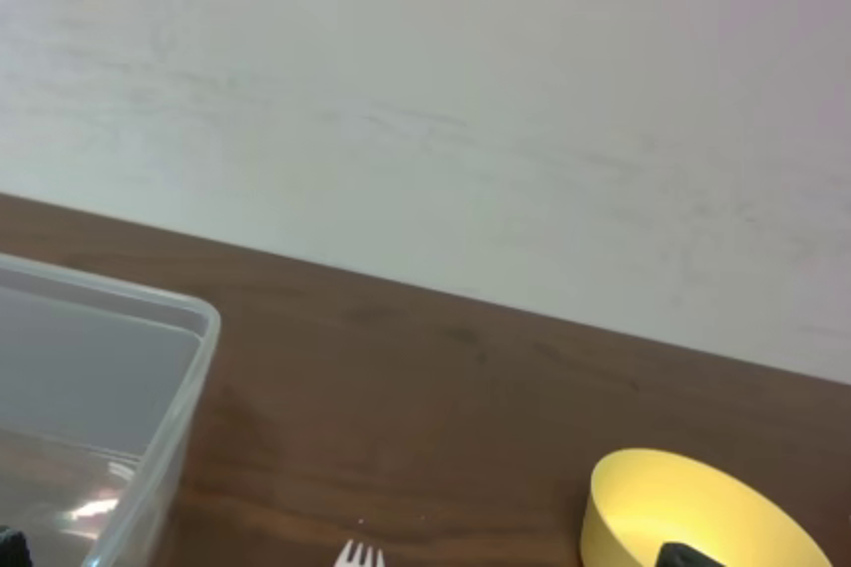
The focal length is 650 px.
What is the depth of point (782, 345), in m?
0.606
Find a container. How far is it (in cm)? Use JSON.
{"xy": [665, 498], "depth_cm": 36.5}
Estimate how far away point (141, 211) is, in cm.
59.8
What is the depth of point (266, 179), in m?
0.571
